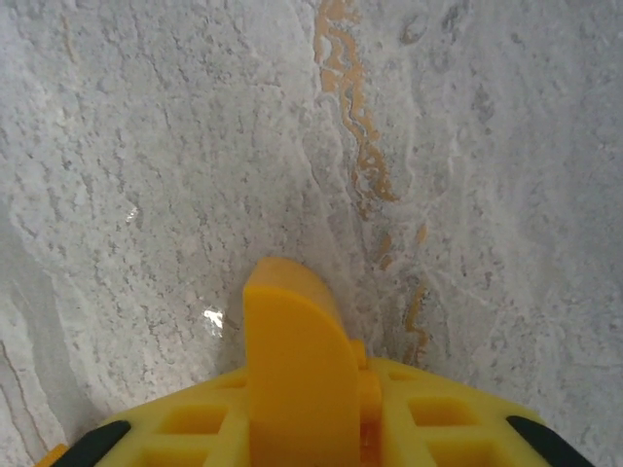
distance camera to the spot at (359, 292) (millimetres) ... 94
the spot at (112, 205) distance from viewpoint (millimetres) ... 96
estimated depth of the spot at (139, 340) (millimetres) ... 99
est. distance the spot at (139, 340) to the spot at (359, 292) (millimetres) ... 59
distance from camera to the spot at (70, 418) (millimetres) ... 103
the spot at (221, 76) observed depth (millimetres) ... 91
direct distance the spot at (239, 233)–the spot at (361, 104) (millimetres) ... 43
